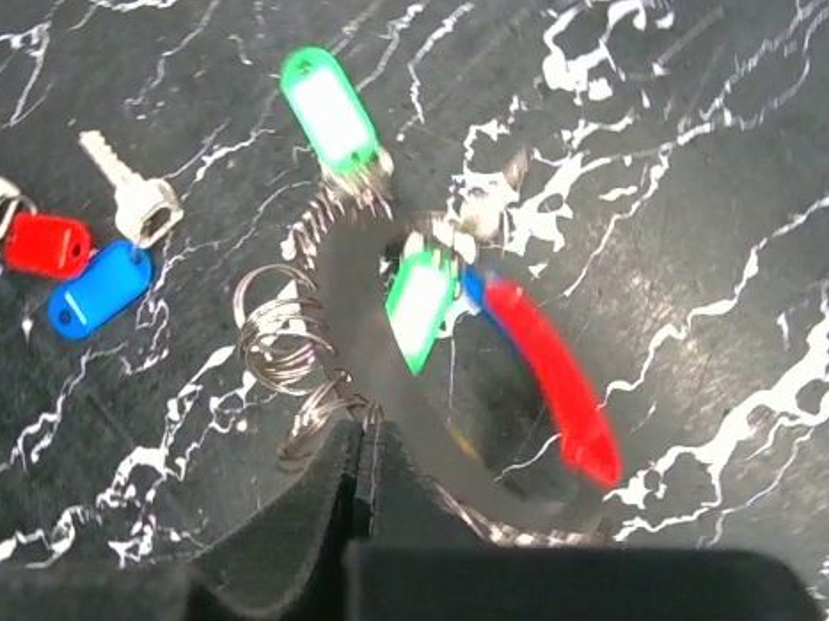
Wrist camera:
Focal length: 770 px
Prompt: If a pointer landed on the green tag at [316, 84] when it was meant for the blue tag at [86, 300], which direction would correct it, left or right?
A) left
B) right
Response: A

Prompt: Which way, left or right in the camera's view, would the green tag at [316, 84] move if kicked on the side turned toward the bare silver key at [150, 212]?
A) right
B) left
Response: A

Prompt: Which image half, left or right, should the arm drop a lid in so it shares a side with the blue tag at [86, 300]?
A) right
B) left
Response: B

